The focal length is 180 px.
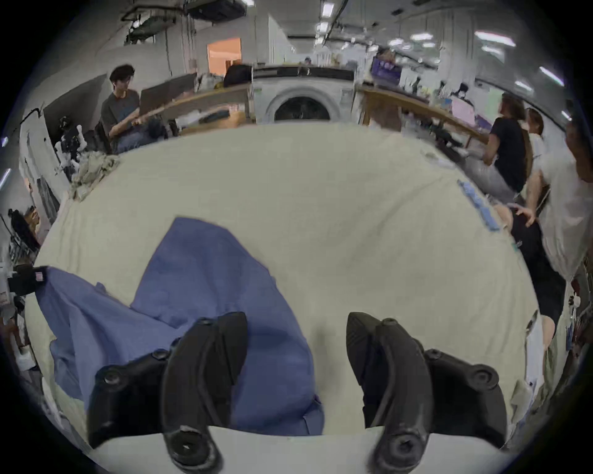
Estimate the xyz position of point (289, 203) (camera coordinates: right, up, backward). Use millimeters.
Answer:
(-11, 54, -279)

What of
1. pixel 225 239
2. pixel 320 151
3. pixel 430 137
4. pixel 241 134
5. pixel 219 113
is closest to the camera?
pixel 225 239

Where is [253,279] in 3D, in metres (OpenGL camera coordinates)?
(-0.046, -0.045, -0.180)

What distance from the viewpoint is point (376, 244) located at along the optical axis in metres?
0.229

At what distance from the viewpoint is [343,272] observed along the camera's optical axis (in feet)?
0.665

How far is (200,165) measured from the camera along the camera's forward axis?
15.21 inches

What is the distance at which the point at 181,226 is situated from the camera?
242 millimetres

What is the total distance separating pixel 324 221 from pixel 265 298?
0.141m

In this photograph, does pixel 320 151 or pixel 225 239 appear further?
pixel 320 151

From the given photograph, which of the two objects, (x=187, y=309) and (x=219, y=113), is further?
(x=219, y=113)

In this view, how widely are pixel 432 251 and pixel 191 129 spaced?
176.7 centimetres

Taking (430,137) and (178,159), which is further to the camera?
(430,137)

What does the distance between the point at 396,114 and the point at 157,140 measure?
83.59 inches

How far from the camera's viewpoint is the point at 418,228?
0.250 metres

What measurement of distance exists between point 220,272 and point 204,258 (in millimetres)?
30

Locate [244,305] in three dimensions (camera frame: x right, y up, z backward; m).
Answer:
(-0.053, -0.069, -0.165)

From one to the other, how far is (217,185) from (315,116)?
0.917 meters

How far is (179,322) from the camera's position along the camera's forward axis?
15.2 cm

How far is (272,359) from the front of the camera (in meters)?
0.134

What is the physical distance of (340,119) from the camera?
892 millimetres

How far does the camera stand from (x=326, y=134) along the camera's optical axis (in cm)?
51.0

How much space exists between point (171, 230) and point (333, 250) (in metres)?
0.251

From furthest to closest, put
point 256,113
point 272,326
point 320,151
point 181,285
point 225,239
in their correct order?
point 256,113, point 320,151, point 225,239, point 181,285, point 272,326
